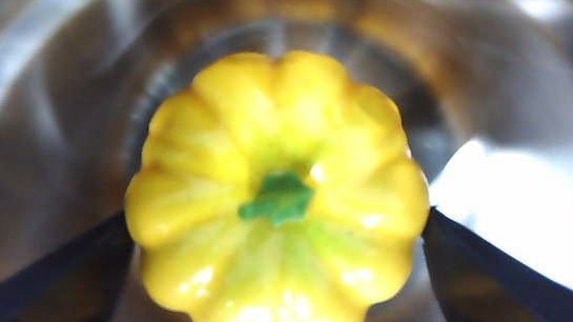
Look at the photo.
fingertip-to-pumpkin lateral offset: left 0.1 cm
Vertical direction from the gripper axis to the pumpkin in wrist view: up
